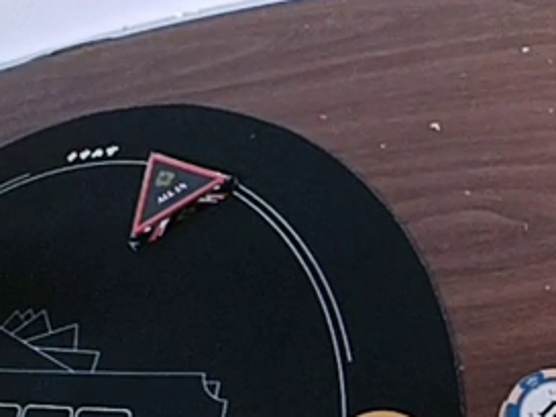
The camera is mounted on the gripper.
[INFO] viewer distance to point (294, 377) (millimetres): 305
[INFO] distance between point (532, 206) and point (465, 324) (millimetres): 75
[INFO] depth diff point (9, 186) - point (532, 206) (millimetres): 141
[INFO] estimated 3D distance, point (9, 186) to point (100, 300) (millimetres): 150
[INFO] foreground pick, point (426, 186) vs point (123, 135): point (426, 186)
[INFO] depth at point (465, 324) (millimetres): 298
[INFO] viewer distance to point (100, 300) (millimetres): 372
